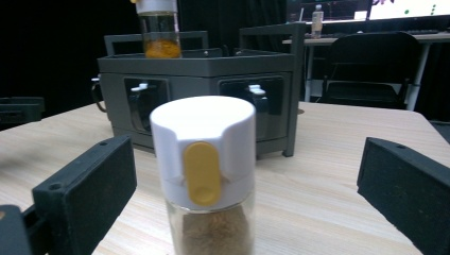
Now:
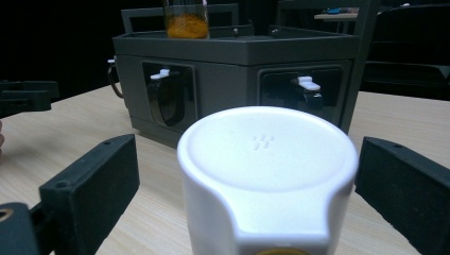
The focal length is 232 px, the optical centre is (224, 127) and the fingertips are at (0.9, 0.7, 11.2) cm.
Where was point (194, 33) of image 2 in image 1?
[168, 54]
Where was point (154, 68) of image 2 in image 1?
[134, 82]
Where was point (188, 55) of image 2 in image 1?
[162, 71]
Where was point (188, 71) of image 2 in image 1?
[163, 84]
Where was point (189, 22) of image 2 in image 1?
[164, 46]
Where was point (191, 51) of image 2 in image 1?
[165, 67]
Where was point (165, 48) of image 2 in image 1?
[142, 66]
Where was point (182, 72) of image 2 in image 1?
[158, 85]
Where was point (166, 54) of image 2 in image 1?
[144, 71]
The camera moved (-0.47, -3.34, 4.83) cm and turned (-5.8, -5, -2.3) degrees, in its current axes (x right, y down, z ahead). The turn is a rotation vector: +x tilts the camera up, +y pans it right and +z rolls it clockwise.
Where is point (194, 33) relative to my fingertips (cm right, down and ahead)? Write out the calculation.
Match in image 1: (168, 54)
Lens distortion: small
Without the rotation = (168, 54) rotated by (5.8, 5, 2.3) degrees = (191, 27)
Shift in y = 27 - 33 = -6 px, too small to triangulate
Depth ≈ 31.1 cm
Right of the camera = (x - centre x) × depth / focal length = (194 - 224) × 31.1 / 232 = -4.0 cm
Down from the camera = (y - centre y) × depth / focal length = (33 - 127) × 31.1 / 232 = -12.6 cm
From the fingertips = (right, down, depth) - fingertips = (-4.0, -12.6, 31.1) - (0.9, 0.7, 11.2) = (-4.9, -13.3, 19.9) cm
If I closed now, would that point be between the fingertips? no
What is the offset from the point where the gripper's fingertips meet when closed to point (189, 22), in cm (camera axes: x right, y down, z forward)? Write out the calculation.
Match in image 1: (164, 46)
Lens distortion: small
Without the rotation = (164, 46) rotated by (5.8, 5, 2.3) degrees = (187, 18)
Shift in y = 18 - 22 = -4 px, too small to triangulate
Depth ≈ 30.4 cm
Right of the camera = (x - centre x) × depth / focal length = (189 - 224) × 30.4 / 232 = -4.6 cm
Down from the camera = (y - centre y) × depth / focal length = (22 - 127) × 30.4 / 232 = -13.8 cm
From the fingertips = (right, down, depth) - fingertips = (-4.6, -13.8, 30.4) - (0.9, 0.7, 11.2) = (-5.5, -14.5, 19.2) cm
If I closed now, would that point be between the fingertips? no
